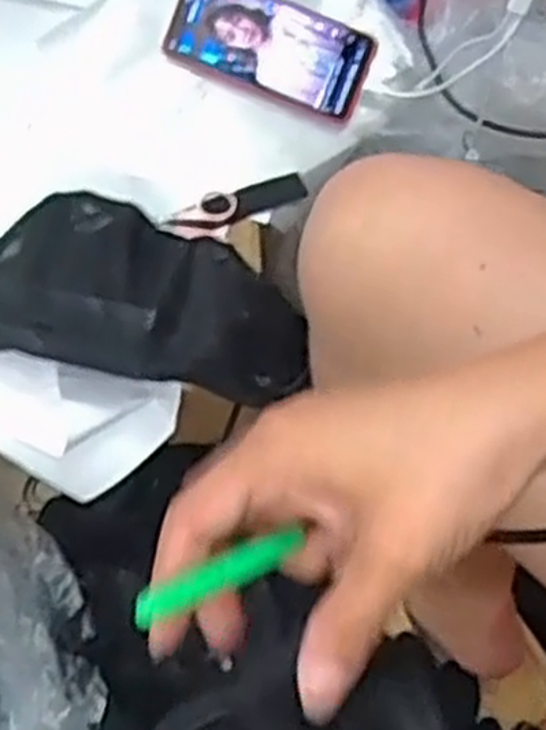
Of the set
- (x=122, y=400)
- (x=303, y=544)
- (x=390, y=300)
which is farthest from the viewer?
(x=122, y=400)

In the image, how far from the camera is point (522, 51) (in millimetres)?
839

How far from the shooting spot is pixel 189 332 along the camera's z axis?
0.718 metres

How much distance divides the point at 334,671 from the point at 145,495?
642 millimetres

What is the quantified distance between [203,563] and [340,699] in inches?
2.42

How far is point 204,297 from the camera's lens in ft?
2.390

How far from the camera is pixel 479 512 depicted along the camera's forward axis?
12.33 inches

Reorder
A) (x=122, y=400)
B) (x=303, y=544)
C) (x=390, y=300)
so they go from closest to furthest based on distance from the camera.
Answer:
1. (x=303, y=544)
2. (x=390, y=300)
3. (x=122, y=400)

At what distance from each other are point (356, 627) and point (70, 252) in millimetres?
492

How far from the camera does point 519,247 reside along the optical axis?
1.599 feet

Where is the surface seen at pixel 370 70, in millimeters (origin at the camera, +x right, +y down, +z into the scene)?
(84, -254, 864)

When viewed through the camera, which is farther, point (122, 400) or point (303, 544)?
point (122, 400)

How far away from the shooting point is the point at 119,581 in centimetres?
96.9

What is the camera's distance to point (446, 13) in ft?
3.004

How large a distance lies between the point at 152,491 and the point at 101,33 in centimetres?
41.0

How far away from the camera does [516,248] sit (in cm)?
48.7

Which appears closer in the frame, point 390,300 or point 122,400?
point 390,300

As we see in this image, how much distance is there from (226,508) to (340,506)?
0.124 ft

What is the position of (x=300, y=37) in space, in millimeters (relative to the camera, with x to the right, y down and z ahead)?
(23, -276, 846)

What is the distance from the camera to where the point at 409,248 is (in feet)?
1.609

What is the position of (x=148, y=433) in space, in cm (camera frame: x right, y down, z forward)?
(-9.6, 5.2, 79.7)
